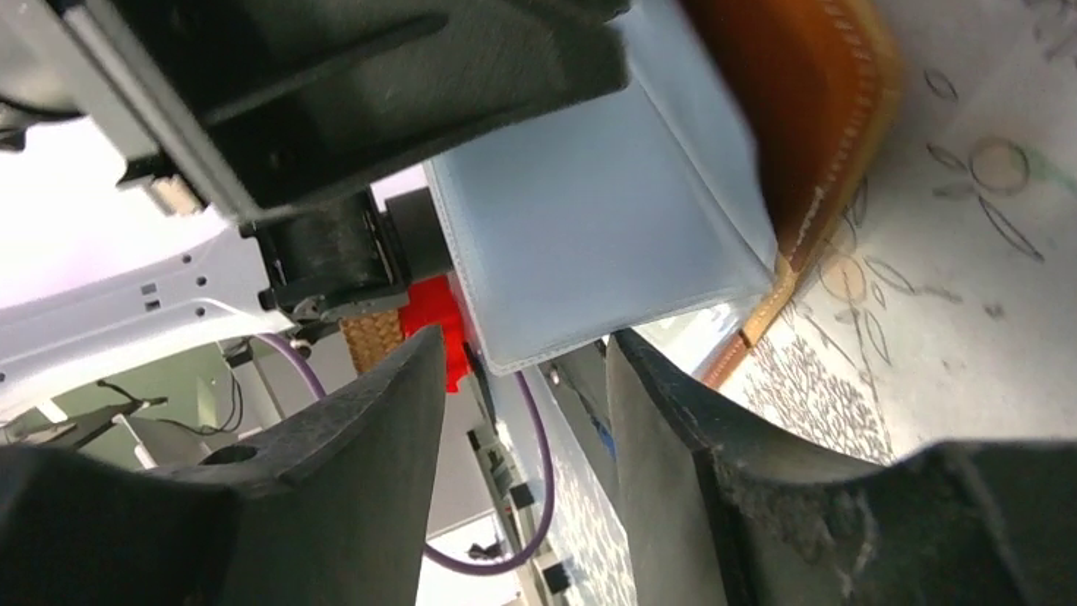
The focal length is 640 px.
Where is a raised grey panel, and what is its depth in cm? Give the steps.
Position in the image: (590, 211)
Opposite edges: (430, 183), (731, 95)
Span in pixels = √((731 − 430)² + (183 − 95)²) = 314 px
True span ≈ 6.6 cm
Depth = focal length × true span ÷ span in pixels = 640 × 6.6 ÷ 314 = 13.5 cm
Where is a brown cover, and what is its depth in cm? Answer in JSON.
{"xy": [782, 79], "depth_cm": 11.4}
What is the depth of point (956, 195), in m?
0.10
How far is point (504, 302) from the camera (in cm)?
13.6
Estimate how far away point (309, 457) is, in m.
0.07
